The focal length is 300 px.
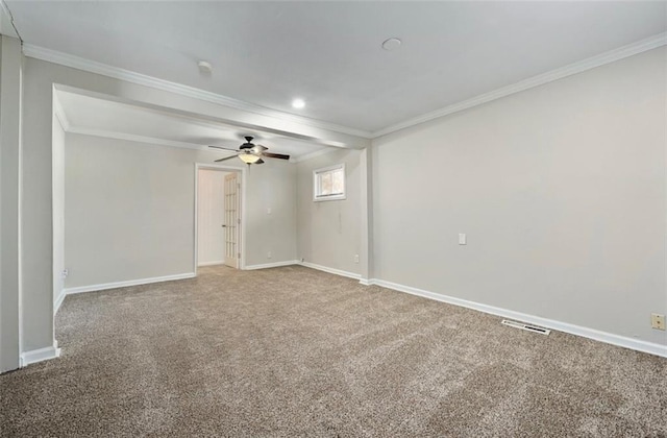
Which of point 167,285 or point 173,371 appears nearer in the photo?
point 173,371

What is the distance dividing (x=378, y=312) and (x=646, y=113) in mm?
3049

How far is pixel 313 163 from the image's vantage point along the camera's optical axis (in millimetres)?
6496

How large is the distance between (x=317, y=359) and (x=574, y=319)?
97.9 inches

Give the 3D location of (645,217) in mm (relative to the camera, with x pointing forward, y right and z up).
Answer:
(2463, 2587, 13)

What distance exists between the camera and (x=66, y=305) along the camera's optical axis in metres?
3.87

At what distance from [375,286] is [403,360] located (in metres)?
2.44

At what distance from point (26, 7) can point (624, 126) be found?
4642 mm

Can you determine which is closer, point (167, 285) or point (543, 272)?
point (543, 272)

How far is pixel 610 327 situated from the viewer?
264cm

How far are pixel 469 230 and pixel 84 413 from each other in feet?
12.5

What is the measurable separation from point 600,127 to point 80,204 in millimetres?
6589

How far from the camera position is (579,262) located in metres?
2.81

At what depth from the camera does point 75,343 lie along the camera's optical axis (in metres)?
2.71

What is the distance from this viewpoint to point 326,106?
3.76 meters

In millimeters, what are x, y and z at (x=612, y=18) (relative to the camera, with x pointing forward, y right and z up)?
(2139, 2006, 1444)

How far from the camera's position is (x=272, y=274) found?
5.77 meters

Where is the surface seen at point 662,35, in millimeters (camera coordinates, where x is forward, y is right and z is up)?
(2336, 2584, 1438)

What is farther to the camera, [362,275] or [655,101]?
[362,275]

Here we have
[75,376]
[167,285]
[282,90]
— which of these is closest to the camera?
[75,376]

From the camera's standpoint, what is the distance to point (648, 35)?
2.36 metres

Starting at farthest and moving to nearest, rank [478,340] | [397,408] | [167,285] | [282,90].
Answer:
[167,285]
[282,90]
[478,340]
[397,408]

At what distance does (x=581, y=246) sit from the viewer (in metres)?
2.80
